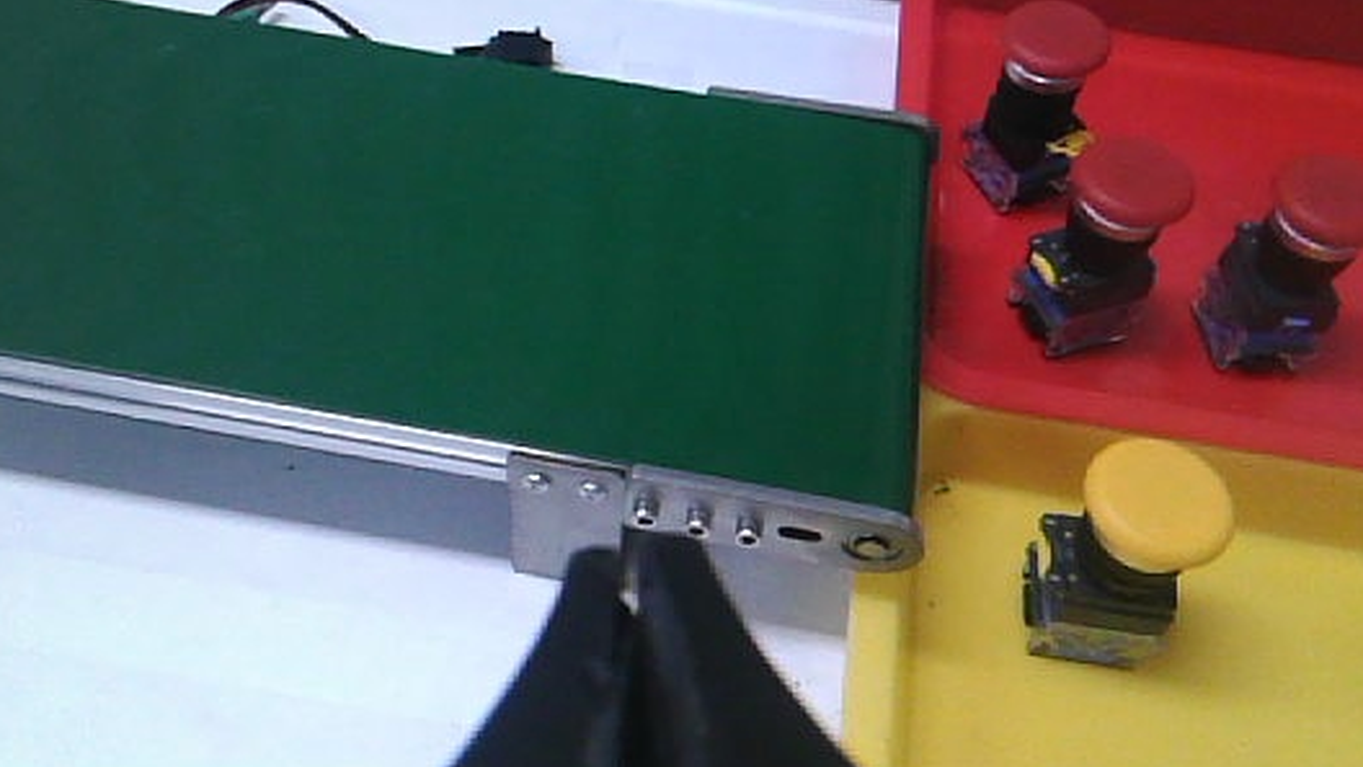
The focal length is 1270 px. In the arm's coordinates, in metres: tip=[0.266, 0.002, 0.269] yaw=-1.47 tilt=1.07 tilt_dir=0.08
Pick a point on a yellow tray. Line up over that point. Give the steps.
Yellow tray: pixel (1253, 765)
Where the gripper would land: below the picture
Offset right in the picture: about 0.179 m
Offset up in the picture: about 0.084 m
Picture right, in the arm's axes = (cos(yaw), sin(yaw)) = (cos(-1.47), sin(-1.47)) = (0.101, -0.995)
Picture up, in the arm's axes = (-sin(yaw), cos(yaw)) = (0.995, 0.101)
Move = offset right * picture right + offset up * picture up = 0.179 * (0.101, -0.995) + 0.084 * (0.995, 0.101) = (0.102, -0.170) m
New position = tip + move = (0.266, 0.002) + (0.102, -0.170) = (0.368, -0.168) m
Length of the move = sqrt(0.102^2 + (-0.170)^2) = 0.198 m
Lined up before moving (within 0.02 m)? 0.198 >= 0.02, so no
